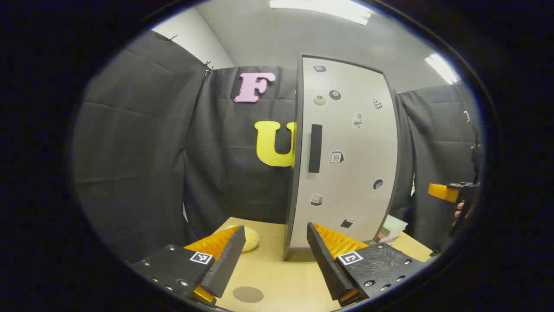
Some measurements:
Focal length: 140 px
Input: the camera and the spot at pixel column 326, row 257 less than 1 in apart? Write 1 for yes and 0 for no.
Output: 0
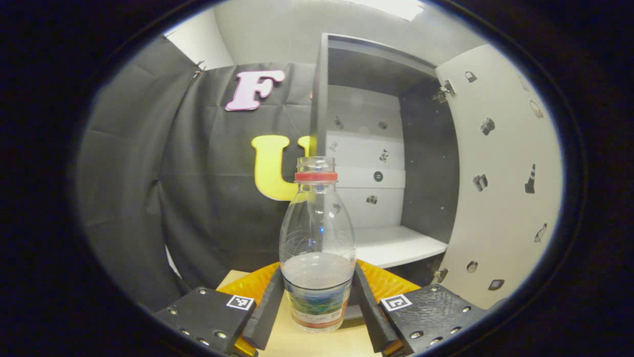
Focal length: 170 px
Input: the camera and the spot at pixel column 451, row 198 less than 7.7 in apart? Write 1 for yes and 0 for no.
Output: 0
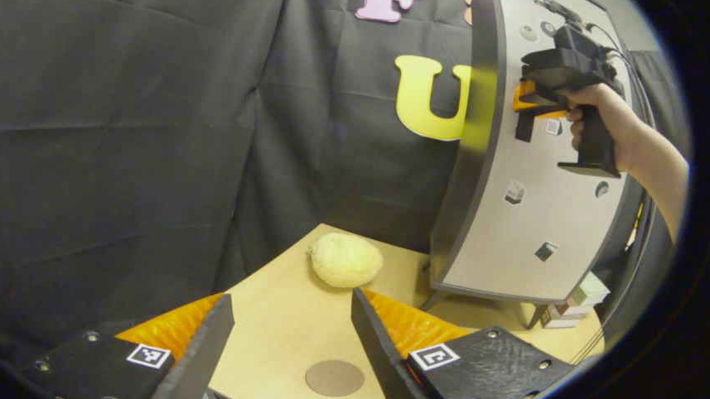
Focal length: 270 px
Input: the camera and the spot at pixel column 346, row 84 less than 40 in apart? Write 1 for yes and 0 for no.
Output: 1
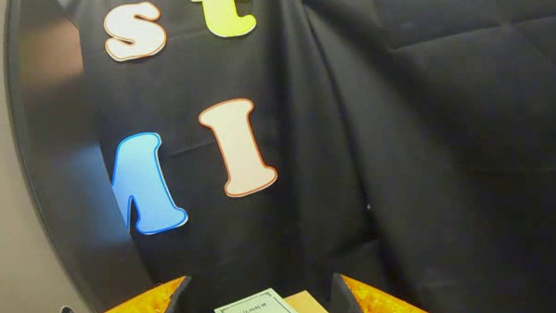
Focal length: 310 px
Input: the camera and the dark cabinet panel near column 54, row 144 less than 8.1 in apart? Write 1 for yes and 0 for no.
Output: 0
